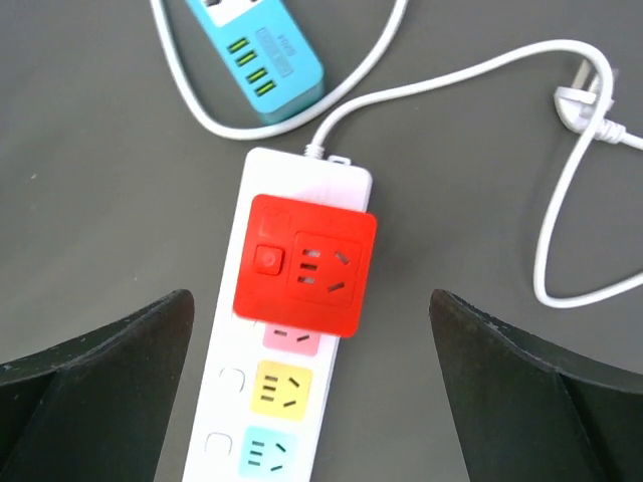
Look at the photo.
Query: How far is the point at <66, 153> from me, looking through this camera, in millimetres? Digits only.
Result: 269
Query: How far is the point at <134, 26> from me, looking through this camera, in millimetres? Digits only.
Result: 267
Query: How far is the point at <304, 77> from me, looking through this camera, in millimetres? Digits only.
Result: 237
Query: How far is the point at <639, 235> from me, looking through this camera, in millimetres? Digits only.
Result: 267
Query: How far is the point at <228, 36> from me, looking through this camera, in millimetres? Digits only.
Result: 237
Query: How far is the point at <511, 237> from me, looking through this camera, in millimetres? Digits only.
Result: 268
